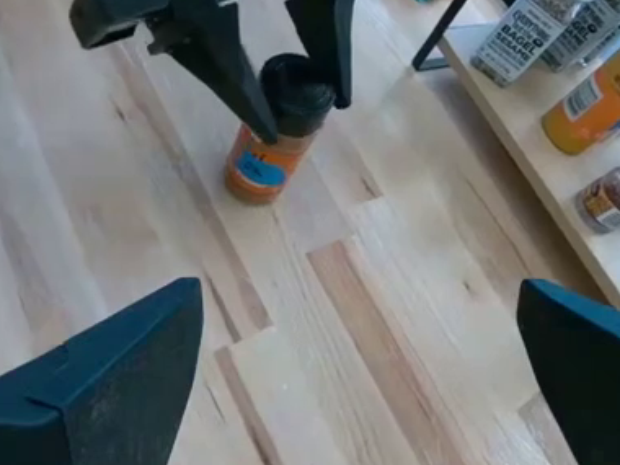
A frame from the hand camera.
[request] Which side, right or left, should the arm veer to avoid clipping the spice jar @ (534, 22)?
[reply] left
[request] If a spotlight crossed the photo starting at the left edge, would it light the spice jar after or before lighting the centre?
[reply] after
